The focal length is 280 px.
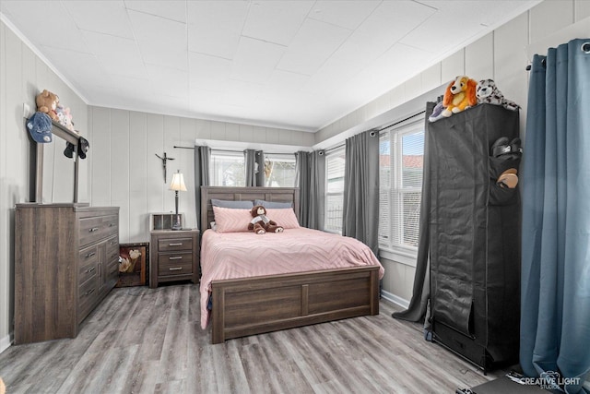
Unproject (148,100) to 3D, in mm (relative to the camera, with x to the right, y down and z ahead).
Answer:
(-1978, -1310, 3832)

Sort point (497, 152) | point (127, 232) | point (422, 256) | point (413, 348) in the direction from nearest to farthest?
point (497, 152), point (413, 348), point (422, 256), point (127, 232)

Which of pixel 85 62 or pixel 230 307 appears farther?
pixel 85 62

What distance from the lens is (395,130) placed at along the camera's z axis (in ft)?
11.2

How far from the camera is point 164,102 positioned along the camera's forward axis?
3936 millimetres

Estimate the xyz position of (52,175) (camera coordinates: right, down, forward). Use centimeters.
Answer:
(-243, -21, 283)

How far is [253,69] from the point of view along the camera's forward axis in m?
2.95

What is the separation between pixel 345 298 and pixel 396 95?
231 cm

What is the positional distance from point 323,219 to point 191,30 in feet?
11.7

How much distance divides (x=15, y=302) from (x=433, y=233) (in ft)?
11.1

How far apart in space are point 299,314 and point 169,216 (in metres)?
2.66

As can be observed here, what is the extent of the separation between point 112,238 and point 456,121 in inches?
153

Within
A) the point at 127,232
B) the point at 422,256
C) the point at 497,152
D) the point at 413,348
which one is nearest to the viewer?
the point at 497,152

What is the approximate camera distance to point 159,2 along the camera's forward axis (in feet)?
6.42

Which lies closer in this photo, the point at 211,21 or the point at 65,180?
the point at 211,21

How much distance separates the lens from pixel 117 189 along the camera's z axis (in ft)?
13.5

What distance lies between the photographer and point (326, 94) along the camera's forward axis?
11.9 feet

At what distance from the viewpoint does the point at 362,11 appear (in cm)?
205

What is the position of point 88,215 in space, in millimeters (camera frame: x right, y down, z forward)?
(-1968, 175, 2691)

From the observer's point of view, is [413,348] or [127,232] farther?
[127,232]

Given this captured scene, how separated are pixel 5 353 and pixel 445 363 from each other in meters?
3.21

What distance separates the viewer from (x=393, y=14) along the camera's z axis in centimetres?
208

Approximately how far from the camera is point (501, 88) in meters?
2.16
